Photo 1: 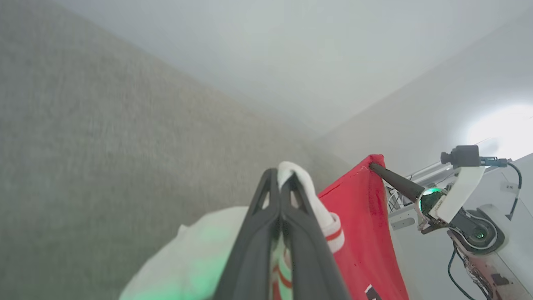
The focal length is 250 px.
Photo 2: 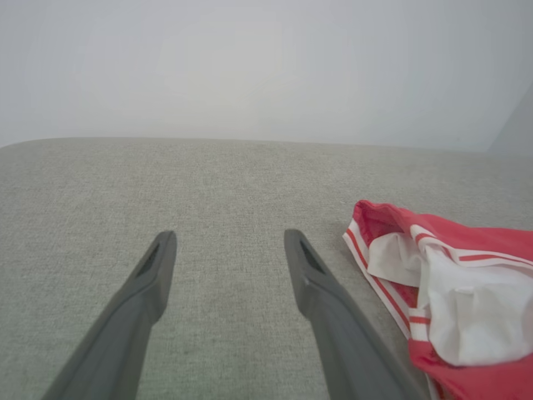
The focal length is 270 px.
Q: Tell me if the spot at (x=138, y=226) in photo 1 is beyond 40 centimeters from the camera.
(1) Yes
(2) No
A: (2)
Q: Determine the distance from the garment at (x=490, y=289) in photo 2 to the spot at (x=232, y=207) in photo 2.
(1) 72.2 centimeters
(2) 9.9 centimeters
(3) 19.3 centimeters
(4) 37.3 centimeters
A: (3)
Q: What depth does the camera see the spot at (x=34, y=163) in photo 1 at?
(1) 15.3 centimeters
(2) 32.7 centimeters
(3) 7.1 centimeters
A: (1)
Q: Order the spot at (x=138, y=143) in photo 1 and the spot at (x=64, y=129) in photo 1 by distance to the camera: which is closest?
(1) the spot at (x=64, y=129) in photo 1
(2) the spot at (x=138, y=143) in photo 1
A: (1)
